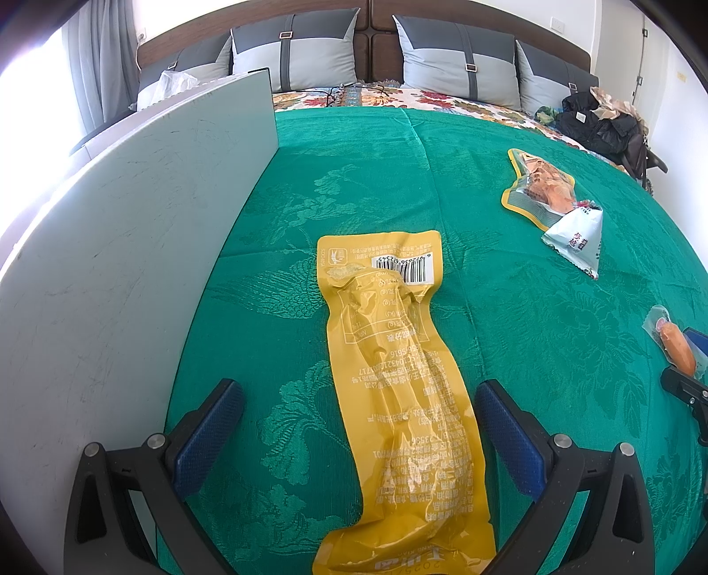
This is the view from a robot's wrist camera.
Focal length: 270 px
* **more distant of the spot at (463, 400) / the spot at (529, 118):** The spot at (529, 118)
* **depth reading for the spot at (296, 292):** 14cm
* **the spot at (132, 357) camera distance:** 8cm
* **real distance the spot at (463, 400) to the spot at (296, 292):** 10cm
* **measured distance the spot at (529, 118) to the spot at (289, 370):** 131cm
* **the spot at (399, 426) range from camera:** 8cm
